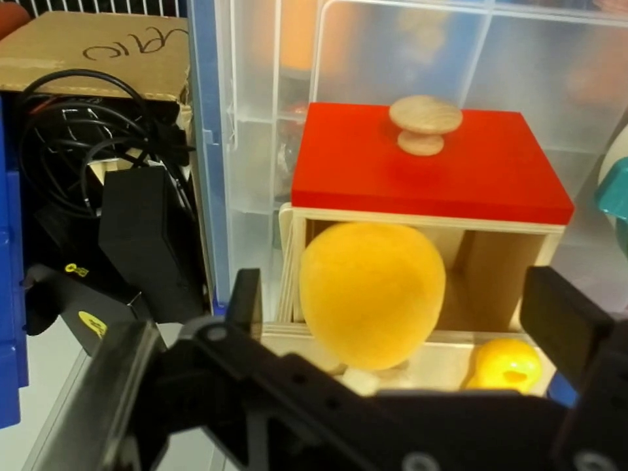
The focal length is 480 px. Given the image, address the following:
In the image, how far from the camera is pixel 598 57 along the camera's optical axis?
253mm

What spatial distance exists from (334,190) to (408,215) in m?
0.033

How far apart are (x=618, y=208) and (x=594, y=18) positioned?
95mm

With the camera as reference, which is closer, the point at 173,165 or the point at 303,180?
the point at 303,180

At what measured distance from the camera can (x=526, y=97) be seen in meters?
0.271

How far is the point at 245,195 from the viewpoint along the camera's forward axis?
33.3 cm

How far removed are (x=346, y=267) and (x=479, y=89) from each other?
14.0 centimetres

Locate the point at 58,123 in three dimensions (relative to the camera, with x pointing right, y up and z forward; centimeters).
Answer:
(-23.4, 10.3, 43.7)

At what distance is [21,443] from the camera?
3.636 ft

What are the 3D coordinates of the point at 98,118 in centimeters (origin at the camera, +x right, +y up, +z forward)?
(-19.6, 10.7, 43.3)

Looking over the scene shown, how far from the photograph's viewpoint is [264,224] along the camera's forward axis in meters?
0.350

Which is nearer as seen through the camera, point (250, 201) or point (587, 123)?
point (587, 123)

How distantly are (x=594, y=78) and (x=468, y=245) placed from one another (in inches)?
4.62

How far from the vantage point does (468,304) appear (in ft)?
1.001

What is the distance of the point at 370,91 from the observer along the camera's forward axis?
0.905ft

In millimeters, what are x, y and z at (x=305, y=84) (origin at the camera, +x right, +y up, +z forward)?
(-5, 87, 274)

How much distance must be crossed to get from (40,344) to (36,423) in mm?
189

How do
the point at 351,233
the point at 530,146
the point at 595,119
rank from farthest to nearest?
the point at 595,119 > the point at 530,146 > the point at 351,233

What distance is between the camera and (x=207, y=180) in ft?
1.084

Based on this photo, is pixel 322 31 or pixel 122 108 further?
pixel 122 108

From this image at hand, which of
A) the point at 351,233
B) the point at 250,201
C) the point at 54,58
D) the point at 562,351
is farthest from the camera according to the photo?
the point at 54,58

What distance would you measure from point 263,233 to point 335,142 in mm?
138

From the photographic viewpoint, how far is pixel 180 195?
481mm
